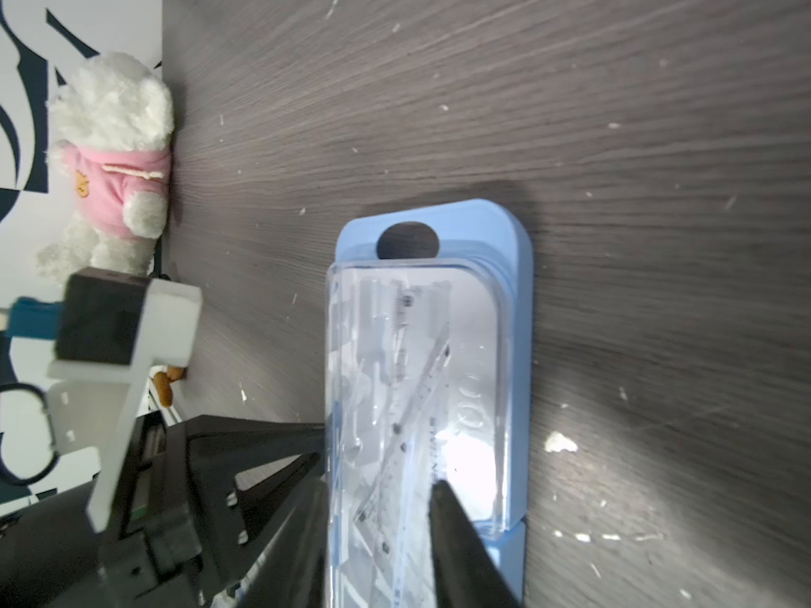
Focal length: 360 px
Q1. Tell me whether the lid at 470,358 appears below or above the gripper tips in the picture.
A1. above

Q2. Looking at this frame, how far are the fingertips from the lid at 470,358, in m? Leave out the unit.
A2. 0.050

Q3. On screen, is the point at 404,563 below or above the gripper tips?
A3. below

